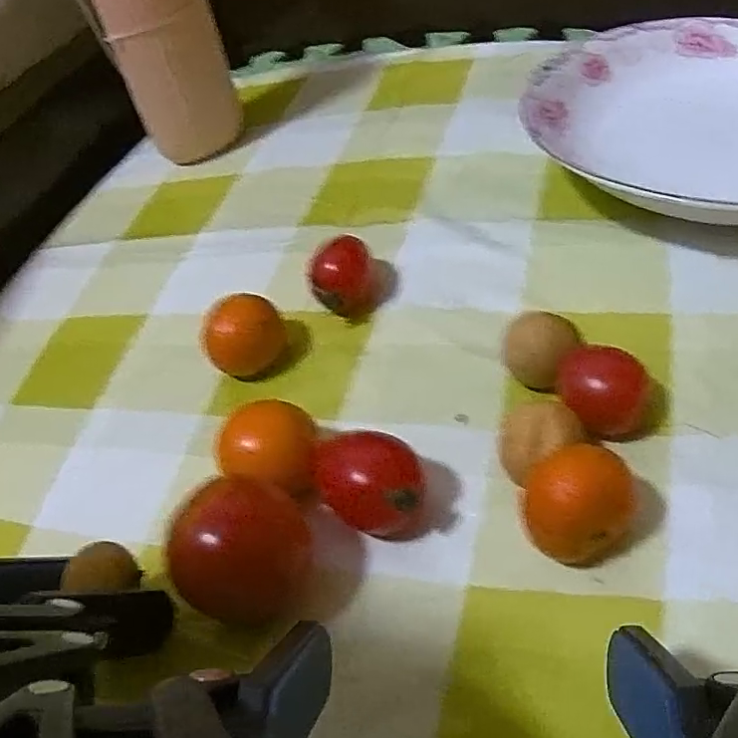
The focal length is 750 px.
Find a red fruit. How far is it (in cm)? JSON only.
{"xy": [369, 474], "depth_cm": 21.2}
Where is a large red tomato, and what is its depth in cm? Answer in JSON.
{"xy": [241, 542], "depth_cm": 19.0}
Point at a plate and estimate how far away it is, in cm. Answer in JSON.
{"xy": [700, 120], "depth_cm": 32.0}
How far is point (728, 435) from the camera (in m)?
0.226
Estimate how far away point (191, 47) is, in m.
0.339
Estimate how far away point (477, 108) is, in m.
0.373
